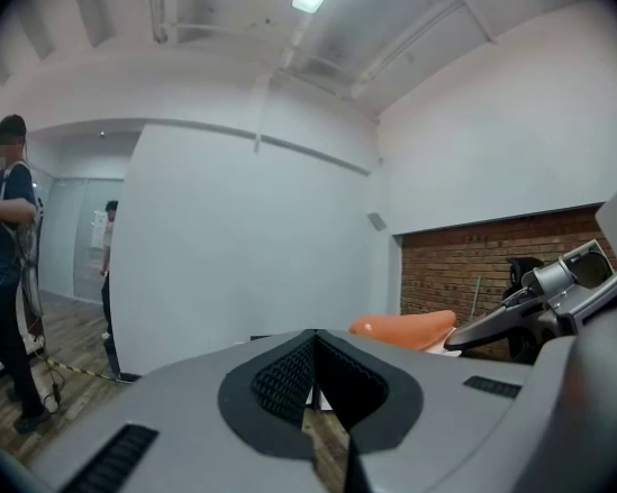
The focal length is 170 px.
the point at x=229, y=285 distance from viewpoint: 45.3 in
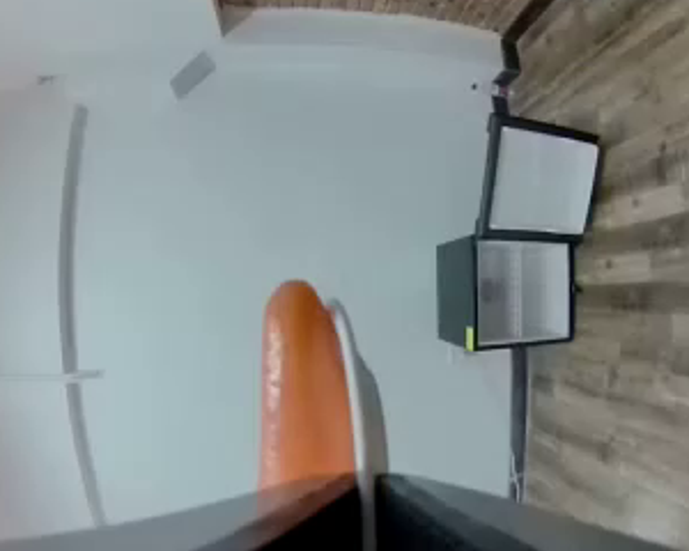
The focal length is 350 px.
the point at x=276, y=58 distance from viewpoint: 56.0 in
